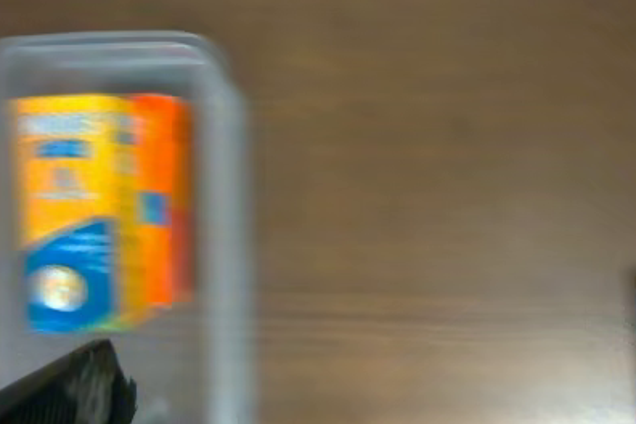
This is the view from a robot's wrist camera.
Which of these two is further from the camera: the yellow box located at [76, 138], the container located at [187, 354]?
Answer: Farther: the container
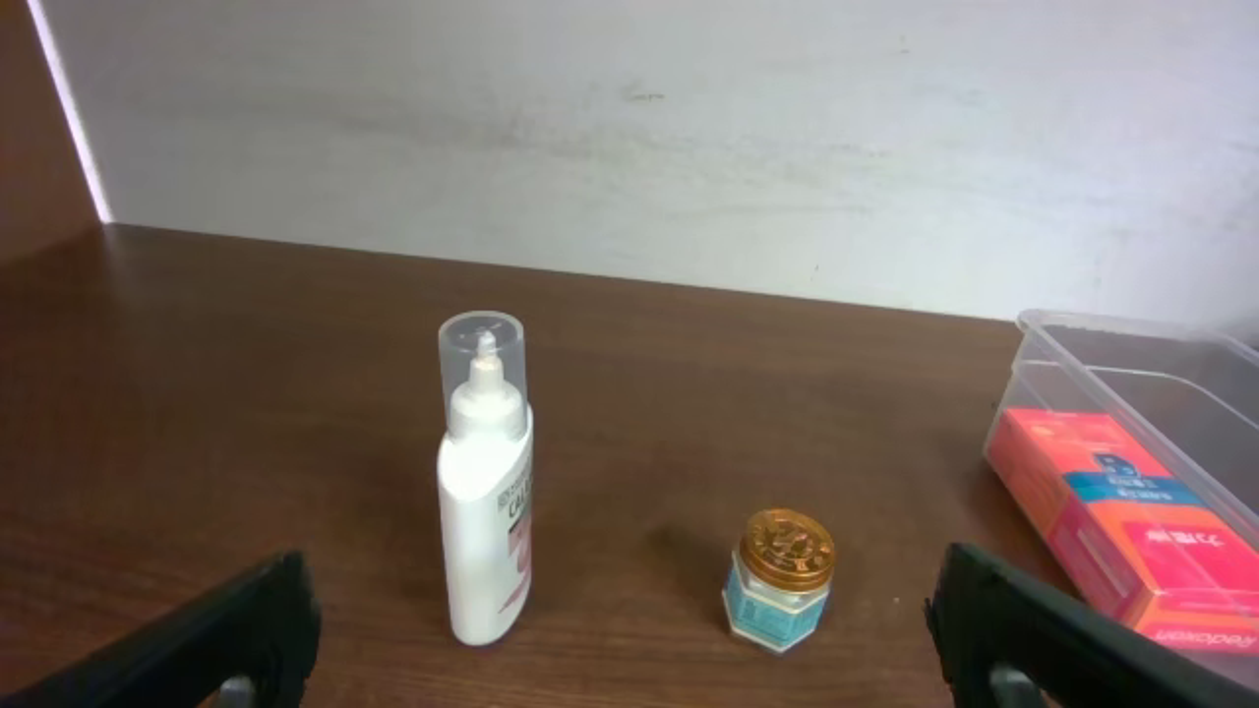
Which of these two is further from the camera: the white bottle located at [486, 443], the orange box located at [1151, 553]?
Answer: Farther: the orange box
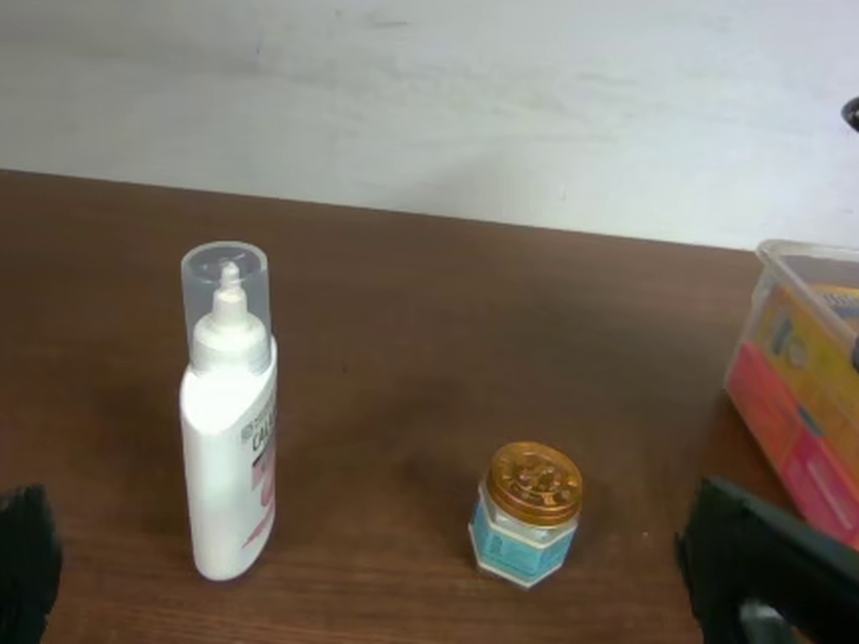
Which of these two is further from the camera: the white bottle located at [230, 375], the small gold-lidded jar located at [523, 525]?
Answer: Farther: the small gold-lidded jar
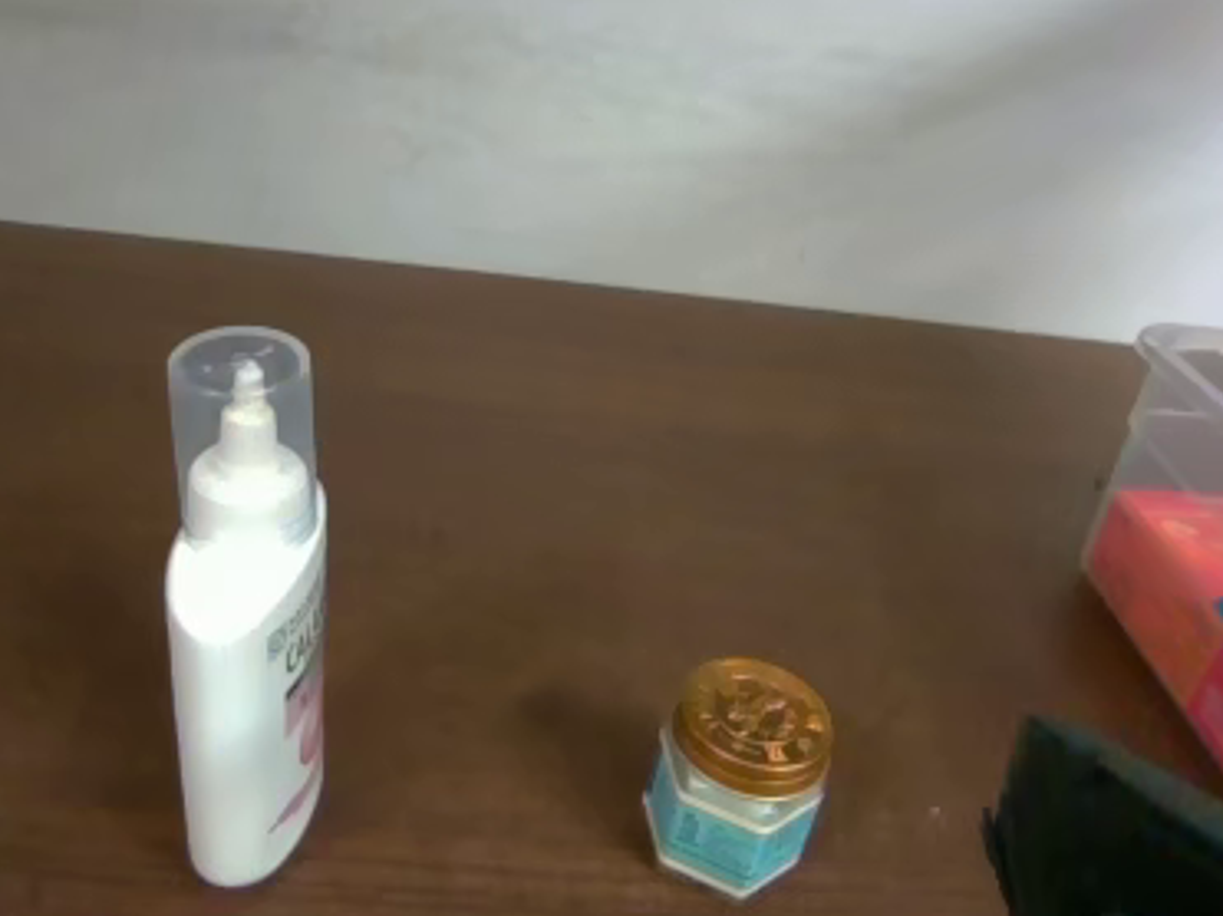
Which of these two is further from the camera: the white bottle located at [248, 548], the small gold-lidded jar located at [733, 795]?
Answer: Farther: the small gold-lidded jar
